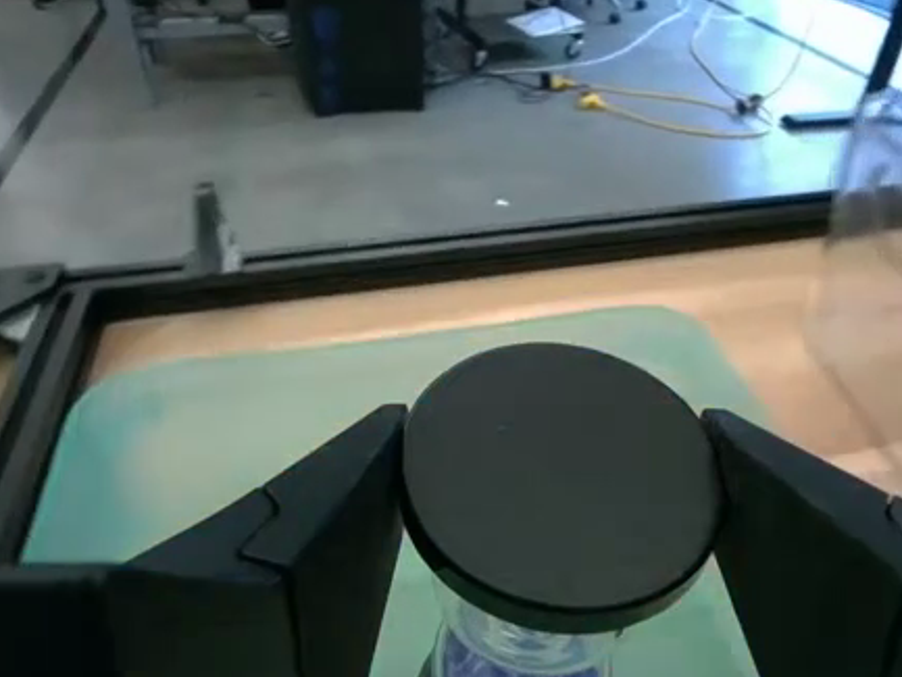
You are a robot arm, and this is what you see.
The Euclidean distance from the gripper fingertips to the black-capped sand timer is 1.8cm.
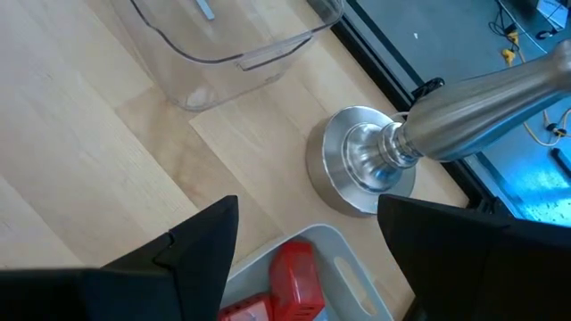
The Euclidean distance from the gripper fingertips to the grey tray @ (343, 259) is 15.7cm.
